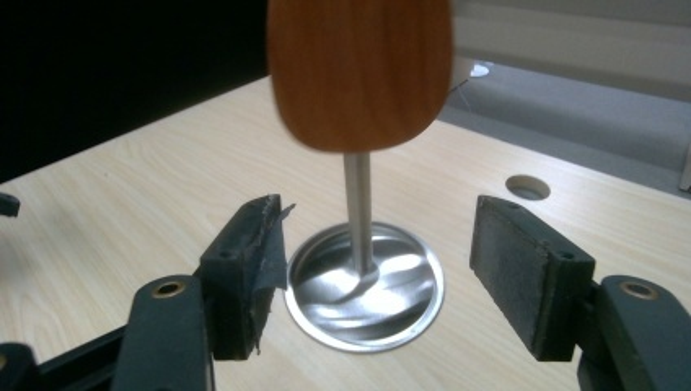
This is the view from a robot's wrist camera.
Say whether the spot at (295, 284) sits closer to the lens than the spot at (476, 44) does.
yep

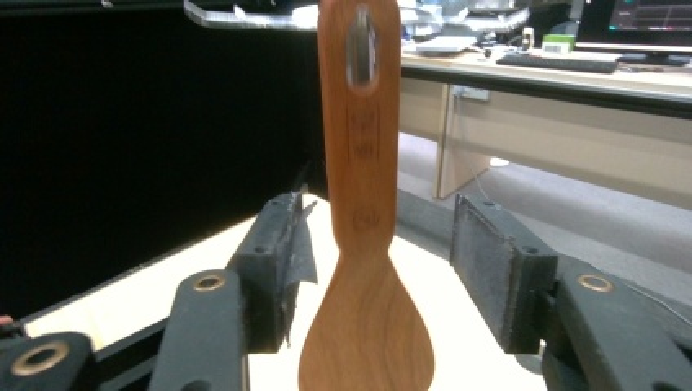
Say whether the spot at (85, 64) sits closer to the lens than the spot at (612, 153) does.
yep

